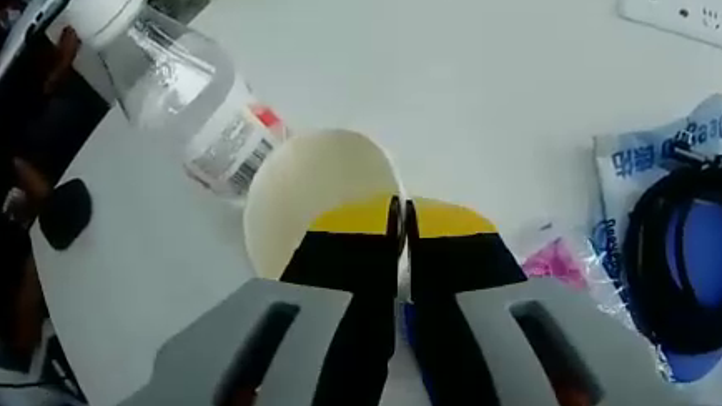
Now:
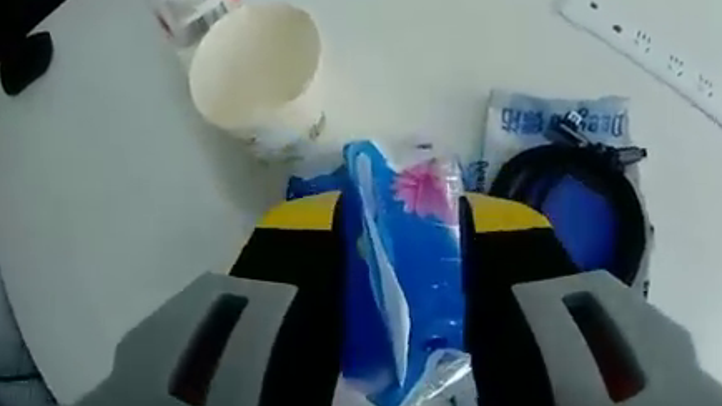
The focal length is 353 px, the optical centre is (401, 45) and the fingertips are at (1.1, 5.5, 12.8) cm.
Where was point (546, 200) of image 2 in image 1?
[684, 233]
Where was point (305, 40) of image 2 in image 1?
[371, 167]
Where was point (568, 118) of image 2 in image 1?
[679, 140]
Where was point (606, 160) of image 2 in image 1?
out of view
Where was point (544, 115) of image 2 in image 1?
[655, 145]
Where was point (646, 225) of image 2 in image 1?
out of view
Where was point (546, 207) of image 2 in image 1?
[684, 242]
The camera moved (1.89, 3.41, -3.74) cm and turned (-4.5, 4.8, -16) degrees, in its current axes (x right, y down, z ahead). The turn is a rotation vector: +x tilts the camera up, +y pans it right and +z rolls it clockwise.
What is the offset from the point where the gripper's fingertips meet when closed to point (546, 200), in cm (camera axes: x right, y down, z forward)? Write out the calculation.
Match in image 1: (684, 233)
Lens distortion: too large to triangulate
Depth by eye ≈ 16.8 cm
Right of the camera ≈ 8.0 cm
Down from the camera ≈ 8.5 cm
From the fingertips = (right, down, depth) - fingertips = (8.0, 8.5, 16.8) - (1.1, 5.5, 12.8) = (6.9, 3.0, 4.0) cm
Between the fingers? no
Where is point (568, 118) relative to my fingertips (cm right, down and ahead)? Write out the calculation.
Match in image 1: (679, 140)
Lens distortion: too large to triangulate
Depth by eye ≈ 20.1 cm
Right of the camera ≈ 10.5 cm
Down from the camera ≈ 4.7 cm
From the fingertips = (right, down, depth) - fingertips = (10.5, 4.7, 20.1) - (1.1, 5.5, 12.8) = (9.4, -0.8, 7.3) cm
Between the fingers? no
